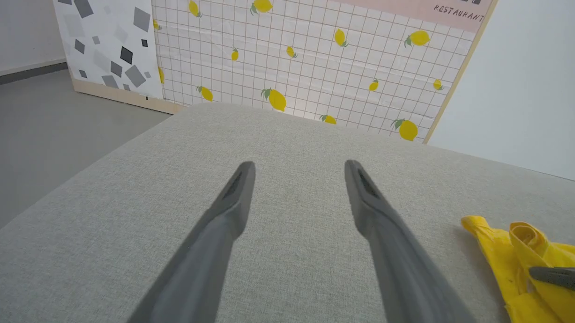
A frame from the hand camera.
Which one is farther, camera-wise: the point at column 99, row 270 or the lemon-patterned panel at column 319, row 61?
the lemon-patterned panel at column 319, row 61
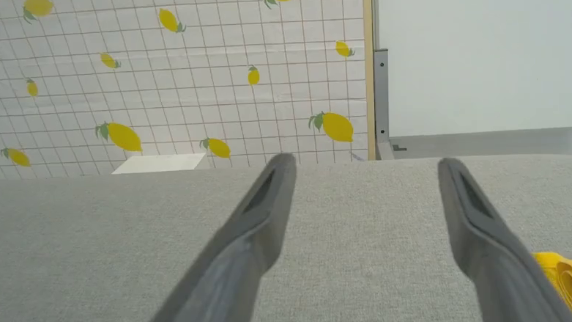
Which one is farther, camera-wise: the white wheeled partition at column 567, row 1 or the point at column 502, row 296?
the white wheeled partition at column 567, row 1
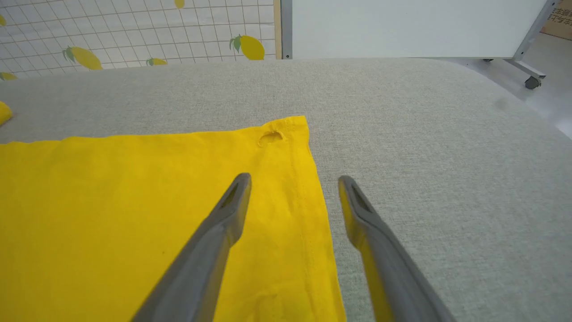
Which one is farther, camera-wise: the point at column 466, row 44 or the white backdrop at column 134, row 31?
the point at column 466, row 44
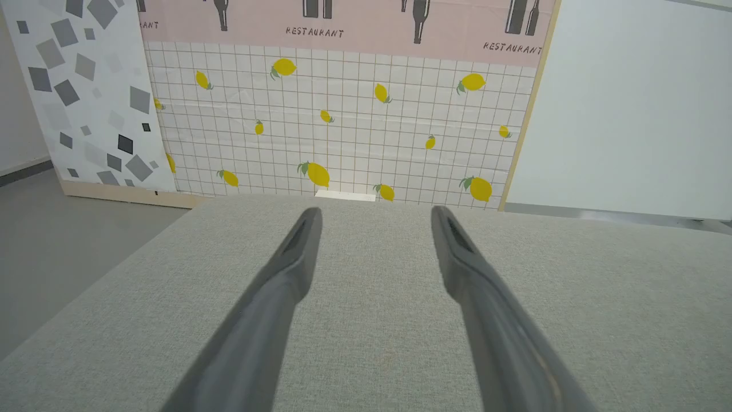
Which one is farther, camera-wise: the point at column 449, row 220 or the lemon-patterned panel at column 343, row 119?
the lemon-patterned panel at column 343, row 119
